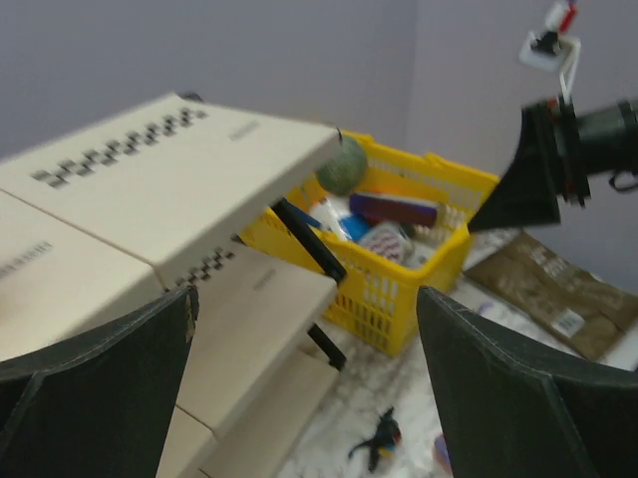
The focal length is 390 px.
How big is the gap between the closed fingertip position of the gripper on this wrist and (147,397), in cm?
6.4

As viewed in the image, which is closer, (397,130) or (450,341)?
(450,341)

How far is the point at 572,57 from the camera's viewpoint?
32.3 centimetres

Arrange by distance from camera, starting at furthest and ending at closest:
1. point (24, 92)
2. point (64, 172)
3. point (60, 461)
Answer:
1. point (24, 92)
2. point (64, 172)
3. point (60, 461)

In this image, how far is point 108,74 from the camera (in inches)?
23.05

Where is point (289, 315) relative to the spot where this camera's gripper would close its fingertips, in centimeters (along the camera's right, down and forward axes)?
(-3.2, 6.7, 31.9)

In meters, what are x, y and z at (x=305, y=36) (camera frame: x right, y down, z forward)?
(-0.032, -0.414, 0.773)

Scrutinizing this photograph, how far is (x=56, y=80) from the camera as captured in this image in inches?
21.56

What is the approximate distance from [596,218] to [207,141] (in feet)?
2.72

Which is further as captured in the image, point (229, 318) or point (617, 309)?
point (617, 309)

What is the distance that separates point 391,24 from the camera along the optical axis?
899 millimetres

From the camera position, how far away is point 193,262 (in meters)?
0.26

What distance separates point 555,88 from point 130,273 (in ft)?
2.87

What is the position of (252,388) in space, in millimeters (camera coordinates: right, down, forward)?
(-71, 149, 400)

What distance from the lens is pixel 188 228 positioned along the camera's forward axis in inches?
10.61

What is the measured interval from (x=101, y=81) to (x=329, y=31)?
455 mm

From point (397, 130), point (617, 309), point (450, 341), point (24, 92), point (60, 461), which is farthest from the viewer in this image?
point (397, 130)

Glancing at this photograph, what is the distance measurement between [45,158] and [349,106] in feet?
2.33

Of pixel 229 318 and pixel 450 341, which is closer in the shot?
pixel 450 341

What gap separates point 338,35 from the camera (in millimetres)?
821

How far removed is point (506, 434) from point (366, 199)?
717mm

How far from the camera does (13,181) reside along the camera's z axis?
0.33m

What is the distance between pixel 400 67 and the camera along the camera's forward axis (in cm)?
98.6

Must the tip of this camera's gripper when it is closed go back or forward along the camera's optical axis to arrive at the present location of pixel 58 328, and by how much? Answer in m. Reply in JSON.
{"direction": "forward", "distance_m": 0.054}

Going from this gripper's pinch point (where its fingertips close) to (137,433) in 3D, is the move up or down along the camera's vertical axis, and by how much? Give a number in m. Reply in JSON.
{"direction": "down", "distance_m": 0.031}

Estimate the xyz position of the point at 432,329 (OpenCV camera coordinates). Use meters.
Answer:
(0.036, 0.028, 0.127)

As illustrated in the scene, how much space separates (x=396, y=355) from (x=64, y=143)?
57.1 centimetres
